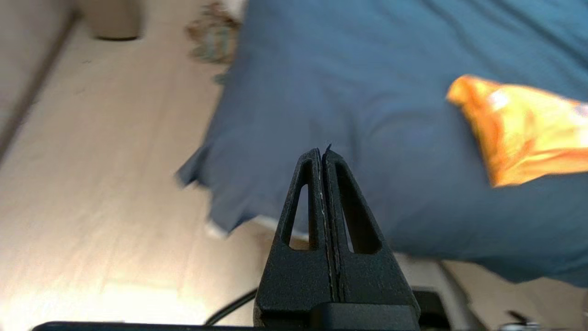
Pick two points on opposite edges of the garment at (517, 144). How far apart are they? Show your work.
Real size ≈ 14.8 cm
Opposite edges: (517, 85), (517, 184)
Apparent size = 184 - 85 = 99 px
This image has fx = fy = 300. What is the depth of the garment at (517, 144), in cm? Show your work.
Depth = focal length × real size / apparent size = 300 × 14.8 / 99 = 44.8 cm
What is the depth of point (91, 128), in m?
0.83
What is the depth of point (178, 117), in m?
0.90
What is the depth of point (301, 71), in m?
0.41
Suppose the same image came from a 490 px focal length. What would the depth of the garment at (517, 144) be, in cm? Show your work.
Depth = focal length × real size / apparent size = 490 × 14.8 / 99 = 73.3 cm
